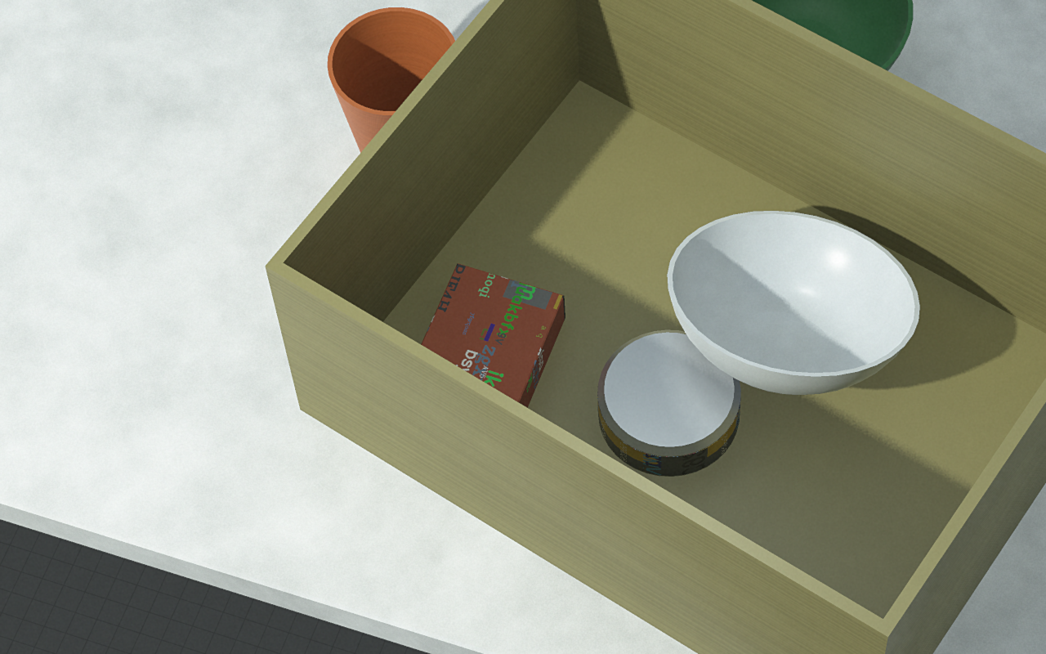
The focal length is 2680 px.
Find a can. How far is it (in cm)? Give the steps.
Position in the image: (667, 405)
Edges: (609, 357), (720, 456)
Size in the image = √((720 − 609)² + (456 − 357)²) = 149 px
Physical size ≈ 8.8 cm
Depth = focal length × physical size / size in the image = 2680 × 8.8 / 149 = 158.3 cm
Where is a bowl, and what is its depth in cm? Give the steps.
Position in the image: (792, 301)
Edges: (672, 302), (918, 302)
Size in the image = 918 − 672 = 246 px
Physical size ≈ 14.6 cm
Depth = focal length × physical size / size in the image = 2680 × 14.6 / 246 = 159.1 cm
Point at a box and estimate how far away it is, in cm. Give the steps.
Position in the image: (497, 329)
Edges: (439, 305), (550, 353)
Size in the image = √((550 − 439)² + (353 − 305)²) = 121 px
Physical size ≈ 7.4 cm
Depth = focal length × physical size / size in the image = 2680 × 7.4 / 121 = 163.9 cm
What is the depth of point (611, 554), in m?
1.50
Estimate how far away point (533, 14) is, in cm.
161.8
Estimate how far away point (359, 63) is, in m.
1.68
